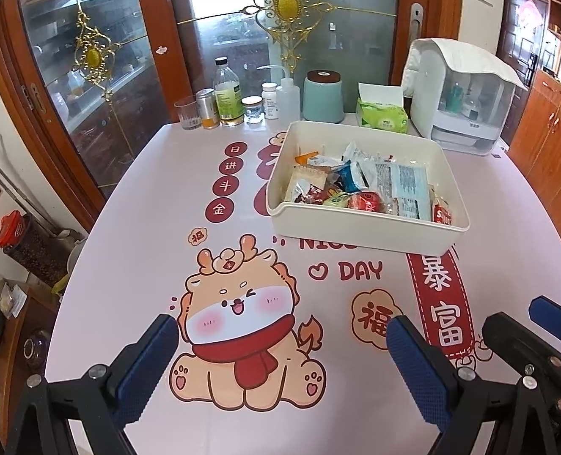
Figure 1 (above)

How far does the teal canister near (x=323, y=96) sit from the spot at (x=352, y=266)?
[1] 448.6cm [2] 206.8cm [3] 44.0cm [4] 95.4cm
3
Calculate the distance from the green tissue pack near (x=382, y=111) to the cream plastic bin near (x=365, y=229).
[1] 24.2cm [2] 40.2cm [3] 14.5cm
2
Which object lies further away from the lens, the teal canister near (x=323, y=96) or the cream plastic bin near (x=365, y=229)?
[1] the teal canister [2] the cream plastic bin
1
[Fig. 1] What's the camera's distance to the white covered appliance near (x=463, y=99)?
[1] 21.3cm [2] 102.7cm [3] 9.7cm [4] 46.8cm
4
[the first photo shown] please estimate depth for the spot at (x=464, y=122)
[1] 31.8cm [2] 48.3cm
2
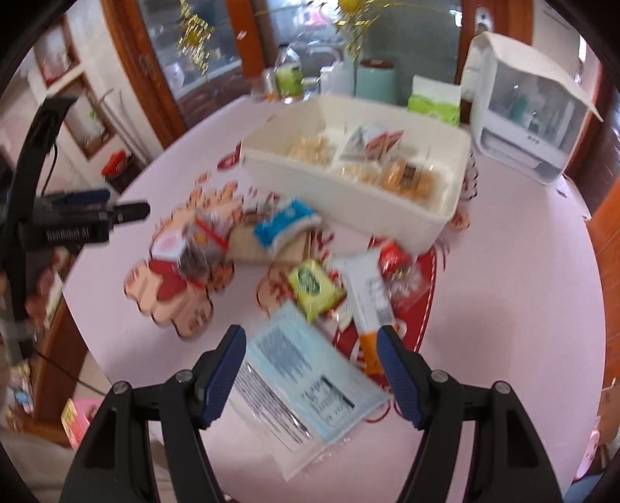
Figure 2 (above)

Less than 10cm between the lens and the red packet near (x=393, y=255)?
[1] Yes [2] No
2
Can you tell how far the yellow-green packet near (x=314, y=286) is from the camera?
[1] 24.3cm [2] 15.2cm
1
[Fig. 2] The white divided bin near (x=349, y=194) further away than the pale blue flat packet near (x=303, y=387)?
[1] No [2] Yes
2
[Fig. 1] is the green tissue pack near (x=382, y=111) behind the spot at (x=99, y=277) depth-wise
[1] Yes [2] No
1
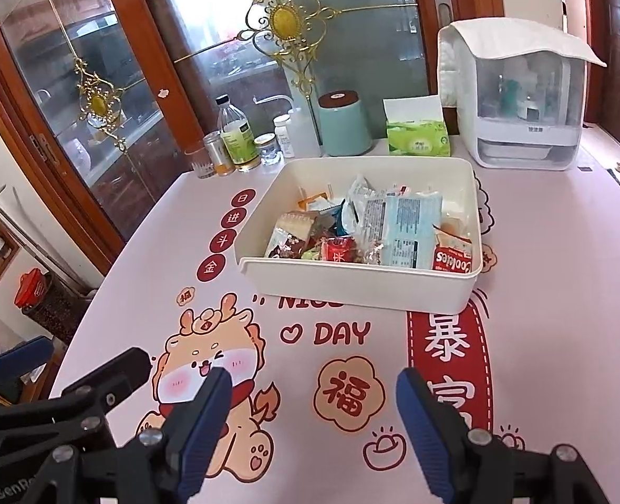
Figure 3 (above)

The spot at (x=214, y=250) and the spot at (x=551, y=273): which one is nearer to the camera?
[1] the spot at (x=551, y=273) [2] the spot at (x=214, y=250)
1
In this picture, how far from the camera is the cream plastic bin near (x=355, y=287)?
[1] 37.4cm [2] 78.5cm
1
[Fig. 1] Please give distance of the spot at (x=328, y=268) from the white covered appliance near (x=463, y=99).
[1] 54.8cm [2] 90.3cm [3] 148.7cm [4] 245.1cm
1
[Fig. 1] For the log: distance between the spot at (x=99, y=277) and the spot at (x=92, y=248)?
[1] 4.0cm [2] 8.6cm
2
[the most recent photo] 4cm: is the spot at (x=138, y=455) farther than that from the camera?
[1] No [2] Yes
2
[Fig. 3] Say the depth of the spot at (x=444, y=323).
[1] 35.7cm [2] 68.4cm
1
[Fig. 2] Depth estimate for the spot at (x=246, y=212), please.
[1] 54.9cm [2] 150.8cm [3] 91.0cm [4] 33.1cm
4
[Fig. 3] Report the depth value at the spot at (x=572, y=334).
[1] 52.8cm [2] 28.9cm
2
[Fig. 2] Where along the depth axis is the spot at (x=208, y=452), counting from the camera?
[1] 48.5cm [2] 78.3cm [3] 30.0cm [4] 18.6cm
4
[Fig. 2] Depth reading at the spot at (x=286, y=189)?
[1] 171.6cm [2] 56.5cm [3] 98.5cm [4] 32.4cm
4
